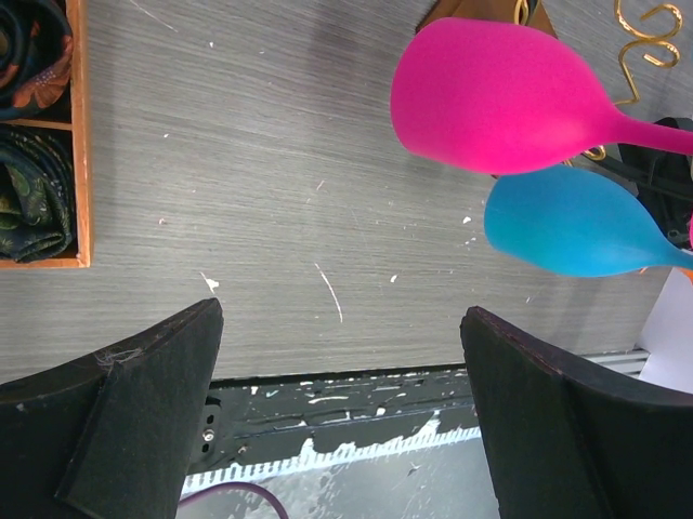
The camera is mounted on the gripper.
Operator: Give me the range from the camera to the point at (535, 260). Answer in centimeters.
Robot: 31.2 cm
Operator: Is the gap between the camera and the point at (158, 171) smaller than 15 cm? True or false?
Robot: False
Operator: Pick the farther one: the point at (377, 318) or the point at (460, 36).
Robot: The point at (377, 318)
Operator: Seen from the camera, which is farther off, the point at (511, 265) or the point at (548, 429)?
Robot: The point at (511, 265)
